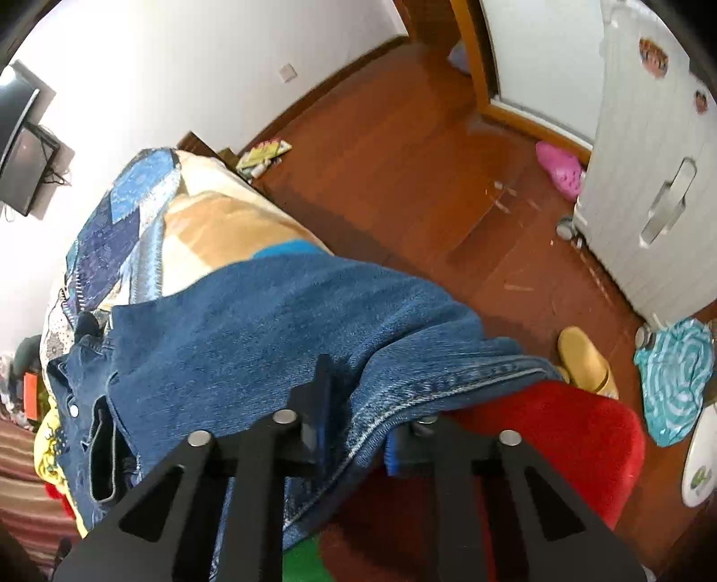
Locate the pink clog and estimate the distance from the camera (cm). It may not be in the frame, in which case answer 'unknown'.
560,170, 55.6 cm
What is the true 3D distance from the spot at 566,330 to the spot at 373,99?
About 126.4 cm.
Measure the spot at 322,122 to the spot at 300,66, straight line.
About 46.3 cm.
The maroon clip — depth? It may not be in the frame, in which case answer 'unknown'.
unknown
